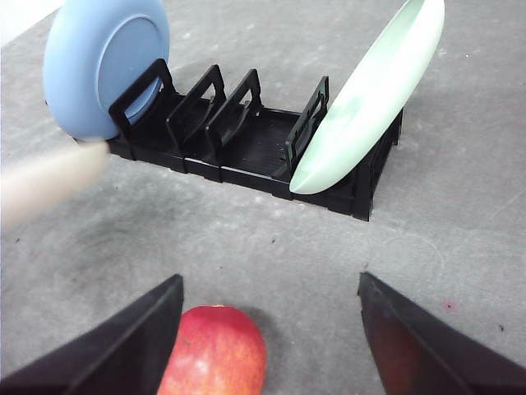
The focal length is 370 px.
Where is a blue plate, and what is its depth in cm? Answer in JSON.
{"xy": [103, 41], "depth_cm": 36.2}
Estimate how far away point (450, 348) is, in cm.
7.9
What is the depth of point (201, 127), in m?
0.451
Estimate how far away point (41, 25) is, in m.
0.814
